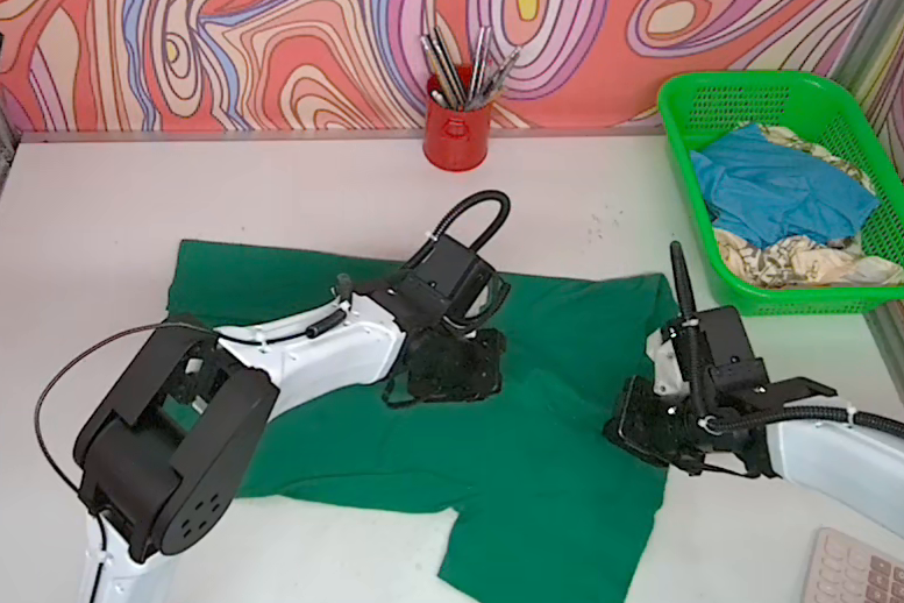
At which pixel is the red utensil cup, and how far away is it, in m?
(455, 139), 1.163 m
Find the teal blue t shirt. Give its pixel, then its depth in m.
(757, 188), 1.110 m
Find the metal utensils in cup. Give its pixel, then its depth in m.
(461, 86), 1.176 m
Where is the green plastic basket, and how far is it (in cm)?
(798, 196), 108.7 cm
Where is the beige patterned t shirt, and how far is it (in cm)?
(785, 263), 104.3 cm
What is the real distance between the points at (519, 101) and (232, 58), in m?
0.418
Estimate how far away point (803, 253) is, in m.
1.048
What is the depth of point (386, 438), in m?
0.931
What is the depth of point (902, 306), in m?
1.104
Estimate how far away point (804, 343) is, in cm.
102.7
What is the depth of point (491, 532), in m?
0.863
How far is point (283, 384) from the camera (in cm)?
57.6
